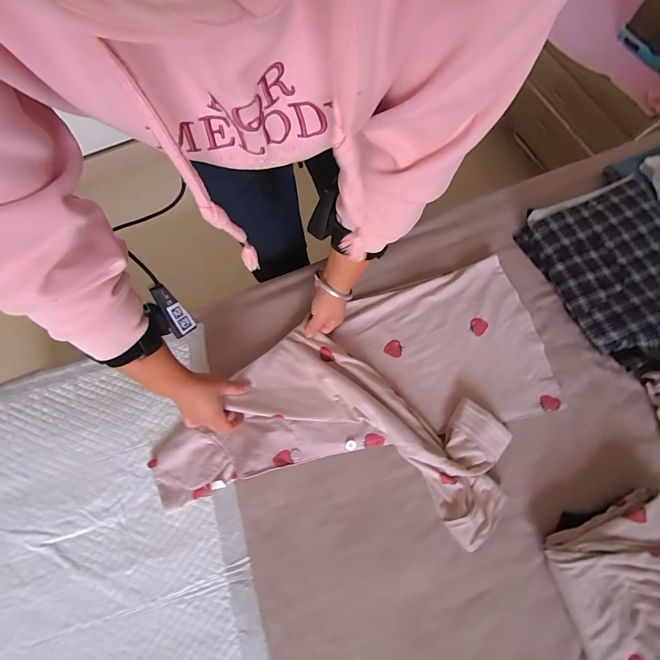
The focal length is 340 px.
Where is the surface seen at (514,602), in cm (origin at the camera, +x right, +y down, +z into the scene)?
(24.4, 36.2, 45.3)

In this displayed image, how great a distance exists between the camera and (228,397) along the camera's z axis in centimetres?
52.1

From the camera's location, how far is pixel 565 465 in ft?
1.666

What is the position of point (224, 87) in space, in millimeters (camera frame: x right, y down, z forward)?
(-59, -135, 190)

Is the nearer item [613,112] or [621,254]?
[621,254]

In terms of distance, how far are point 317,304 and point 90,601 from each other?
20.43 inches

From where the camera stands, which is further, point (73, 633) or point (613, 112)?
point (613, 112)

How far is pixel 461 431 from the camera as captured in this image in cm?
49.3

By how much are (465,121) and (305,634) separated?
62.4cm

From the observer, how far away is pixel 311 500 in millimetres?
507

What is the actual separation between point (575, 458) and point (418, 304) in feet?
1.070

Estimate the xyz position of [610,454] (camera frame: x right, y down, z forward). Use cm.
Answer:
(41.6, 18.5, 50.6)

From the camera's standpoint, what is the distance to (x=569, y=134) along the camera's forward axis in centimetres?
109.9

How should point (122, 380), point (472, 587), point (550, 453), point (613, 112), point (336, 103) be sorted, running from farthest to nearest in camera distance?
1. point (613, 112)
2. point (122, 380)
3. point (550, 453)
4. point (472, 587)
5. point (336, 103)

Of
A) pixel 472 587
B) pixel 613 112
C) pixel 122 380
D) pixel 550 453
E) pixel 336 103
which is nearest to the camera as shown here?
pixel 336 103

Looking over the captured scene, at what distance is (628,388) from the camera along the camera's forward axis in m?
0.539

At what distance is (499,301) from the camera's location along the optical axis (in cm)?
57.4

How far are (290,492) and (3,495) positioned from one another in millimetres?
430

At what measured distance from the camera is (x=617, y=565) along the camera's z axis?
426 mm

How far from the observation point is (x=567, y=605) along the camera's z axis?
17.12 inches

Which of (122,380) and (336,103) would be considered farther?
(122,380)

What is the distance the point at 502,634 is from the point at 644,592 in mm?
180

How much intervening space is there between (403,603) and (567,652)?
0.208m
